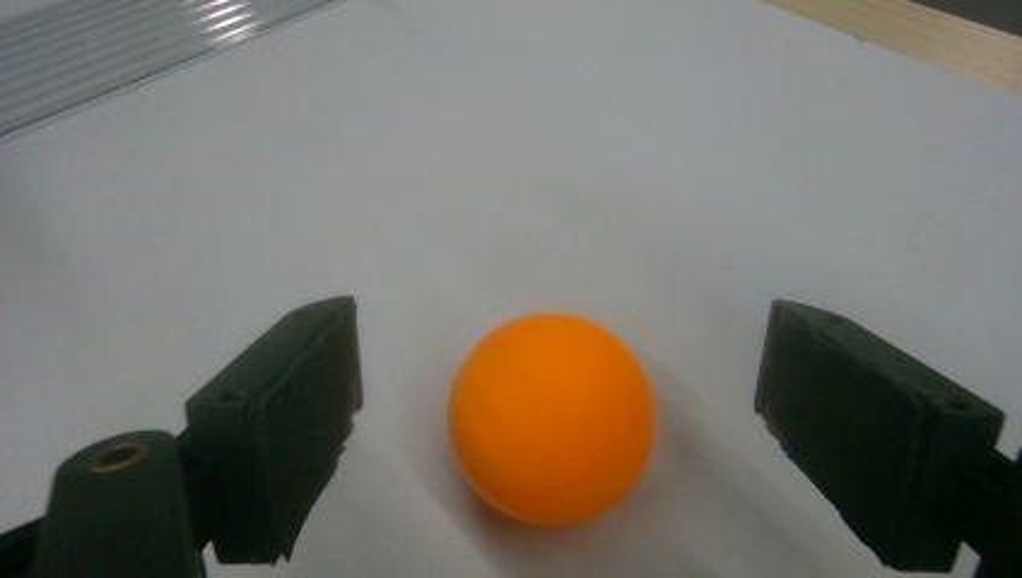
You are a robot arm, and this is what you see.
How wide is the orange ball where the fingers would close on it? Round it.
I'd estimate 4 centimetres.
